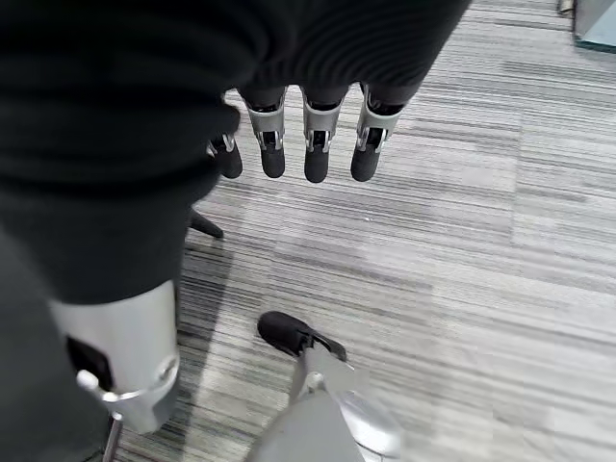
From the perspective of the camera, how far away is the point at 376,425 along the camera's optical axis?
0.336 metres

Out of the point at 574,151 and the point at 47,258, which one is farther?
the point at 574,151

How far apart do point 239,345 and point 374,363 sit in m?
0.267

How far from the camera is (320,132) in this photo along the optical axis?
14.9 centimetres

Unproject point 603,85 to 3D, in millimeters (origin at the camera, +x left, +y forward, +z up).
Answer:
(-641, 621, 333)

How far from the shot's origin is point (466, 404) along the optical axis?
0.540 m

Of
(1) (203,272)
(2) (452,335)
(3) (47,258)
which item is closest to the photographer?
(3) (47,258)

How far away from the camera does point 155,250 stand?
78 mm

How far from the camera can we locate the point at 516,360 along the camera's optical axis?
54.4cm

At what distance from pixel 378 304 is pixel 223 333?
1.047 ft

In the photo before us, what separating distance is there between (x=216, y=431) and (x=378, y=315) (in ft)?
1.259

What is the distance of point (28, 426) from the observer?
0.312 m

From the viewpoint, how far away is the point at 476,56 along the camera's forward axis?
0.684m

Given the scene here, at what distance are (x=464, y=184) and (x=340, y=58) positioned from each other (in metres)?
0.654

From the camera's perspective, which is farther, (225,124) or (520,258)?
(520,258)

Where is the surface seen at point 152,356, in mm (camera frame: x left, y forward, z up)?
(40, 87, -32)

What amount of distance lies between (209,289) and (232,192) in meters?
0.223

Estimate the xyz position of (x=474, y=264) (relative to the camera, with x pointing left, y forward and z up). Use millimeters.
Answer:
(-348, 589, -36)

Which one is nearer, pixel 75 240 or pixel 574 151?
pixel 75 240

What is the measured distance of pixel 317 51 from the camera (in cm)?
7.3

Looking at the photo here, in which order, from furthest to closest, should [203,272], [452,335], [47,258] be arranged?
[203,272] → [452,335] → [47,258]

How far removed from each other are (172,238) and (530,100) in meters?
0.829

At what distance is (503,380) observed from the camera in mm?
539
